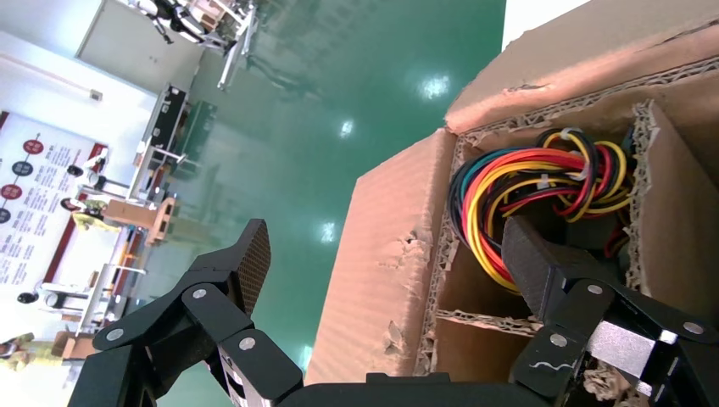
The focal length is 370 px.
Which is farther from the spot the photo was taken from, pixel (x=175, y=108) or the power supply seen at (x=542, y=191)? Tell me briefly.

Pixel (x=175, y=108), I'd say.

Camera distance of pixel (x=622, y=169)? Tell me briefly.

The depth is 152 millimeters.

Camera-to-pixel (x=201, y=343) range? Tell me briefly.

That's 106 millimeters.

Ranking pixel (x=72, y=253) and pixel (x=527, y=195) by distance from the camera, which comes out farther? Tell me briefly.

That would be pixel (x=72, y=253).

